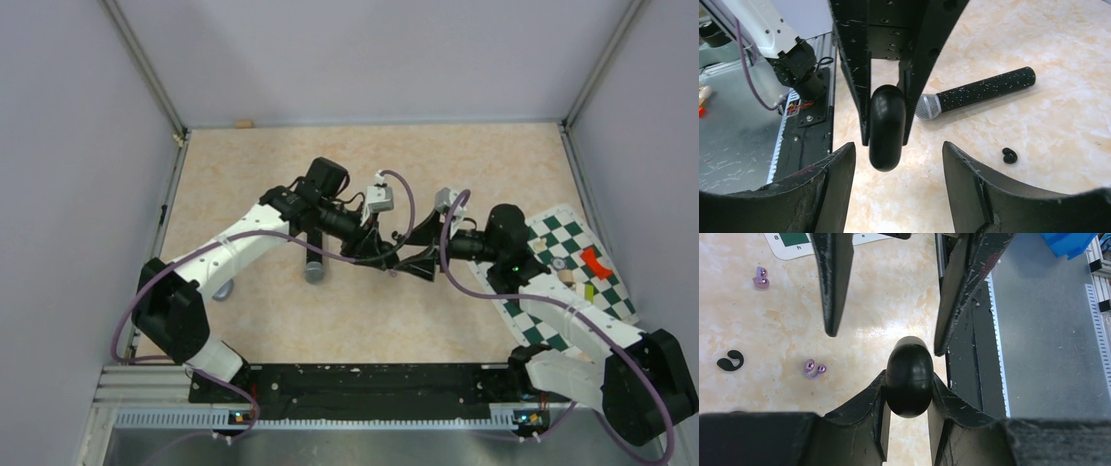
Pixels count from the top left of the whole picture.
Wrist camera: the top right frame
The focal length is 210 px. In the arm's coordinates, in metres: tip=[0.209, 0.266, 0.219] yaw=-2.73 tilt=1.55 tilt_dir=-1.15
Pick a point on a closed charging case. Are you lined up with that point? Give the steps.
Closed charging case: pixel (885, 128)
Spot straight below the gripper: (899, 146)
Offset right in the picture ≈ -0.006 m
Offset up in the picture ≈ 0.004 m
Picture right, in the arm's axes = (cos(yaw), sin(yaw)) = (cos(-2.73), sin(-2.73)) = (-0.916, -0.400)
Picture up, in the arm's axes = (-sin(yaw), cos(yaw)) = (0.400, -0.916)
Move = offset right × picture right + offset up × picture up = -0.006 × (-0.916, -0.400) + 0.004 × (0.400, -0.916) = (0.007, -0.001) m
New position = tip + move = (0.209, 0.266) + (0.007, -0.001) = (0.216, 0.265) m
Distance to move = √(0.007² + (-0.001)²) = 0.007 m
Lined up (within 0.02 m)? 0.007 < 0.02, so yes
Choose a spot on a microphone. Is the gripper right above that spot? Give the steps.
Microphone: pixel (976, 92)
Spot straight below the gripper: (899, 146)
Offset right in the picture ≈ 0.107 m
Offset up in the picture ≈ 0.203 m
Picture right, in the arm's axes = (cos(yaw), sin(yaw)) = (cos(-2.73), sin(-2.73)) = (-0.916, -0.400)
Picture up, in the arm's axes = (-sin(yaw), cos(yaw)) = (0.400, -0.916)
Move = offset right × picture right + offset up × picture up = 0.107 × (-0.916, -0.400) + 0.203 × (0.400, -0.916) = (-0.017, -0.229) m
New position = tip + move = (0.209, 0.266) + (-0.017, -0.229) = (0.192, 0.037) m
Distance to move = √((-0.017)² + (-0.229)²) = 0.230 m
Lined up (within 0.02 m)? 0.230 ≥ 0.02, so no
